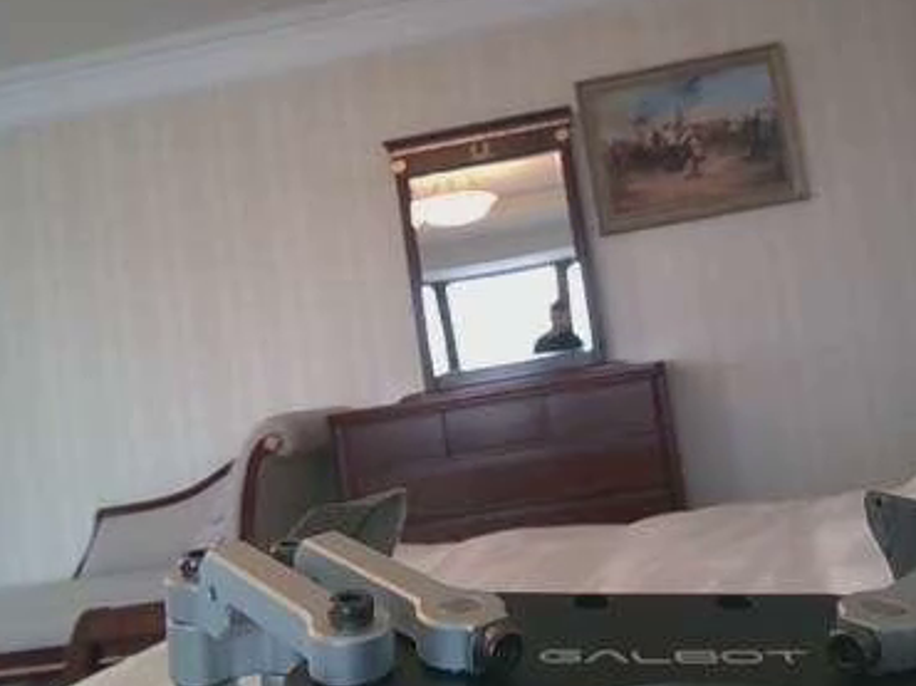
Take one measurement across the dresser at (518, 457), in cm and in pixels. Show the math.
Physical size ≈ 110.2 cm
Edge pixels: (340, 485), (673, 433)
Apparent size = √((673 - 340)² + (485 - 433)²) = 337 px
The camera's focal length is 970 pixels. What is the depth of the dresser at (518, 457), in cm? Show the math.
Distance from the camera = focal length × physical size / apparent size = 970 × 110.2 / 337 = 317.2 cm
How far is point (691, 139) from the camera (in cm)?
354.1
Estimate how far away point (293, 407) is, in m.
3.640
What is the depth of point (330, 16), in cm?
371.7
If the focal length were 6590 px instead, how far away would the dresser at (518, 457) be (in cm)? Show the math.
Distance from the camera = focal length × physical size / apparent size = 6590 × 110.2 / 337 = 2154.9 cm
